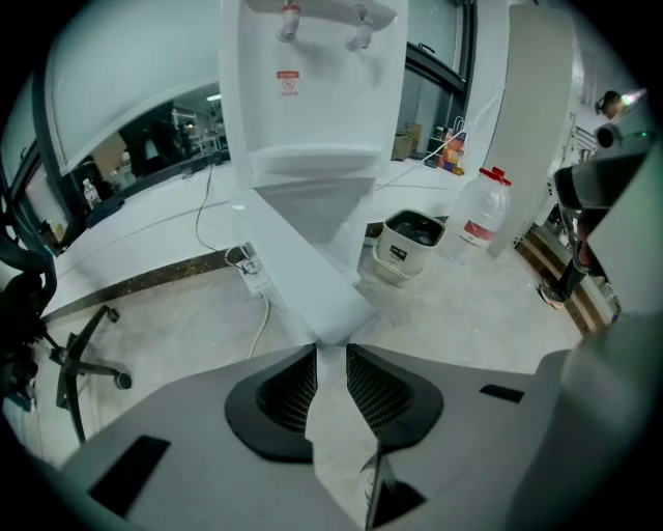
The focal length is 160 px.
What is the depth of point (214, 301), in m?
0.500
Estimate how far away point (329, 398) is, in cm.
33.1
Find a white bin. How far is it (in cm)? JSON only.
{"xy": [406, 244], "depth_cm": 45.4}
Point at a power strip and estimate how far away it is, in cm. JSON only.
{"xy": [250, 264], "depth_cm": 59.7}
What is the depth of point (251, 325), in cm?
45.4
